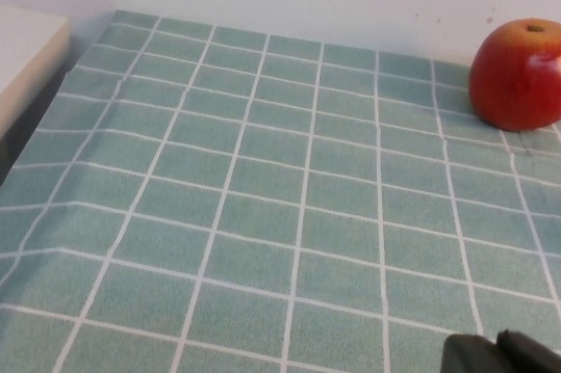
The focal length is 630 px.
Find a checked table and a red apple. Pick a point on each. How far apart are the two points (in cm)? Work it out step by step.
Checked table: pixel (229, 234), depth ≈ 38.0 cm
Red apple: pixel (525, 74), depth ≈ 48.5 cm
Offset across the image ≈ 25.1 cm
Depth offset = 48.5 − 38.0 = 10.5 cm
Straight-line distance = √(offset across the image² + depth offset²) = √(25.1² + 10.5²) = 27.2 cm
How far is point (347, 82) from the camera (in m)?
0.555
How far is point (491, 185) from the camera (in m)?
0.458
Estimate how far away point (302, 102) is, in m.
0.519
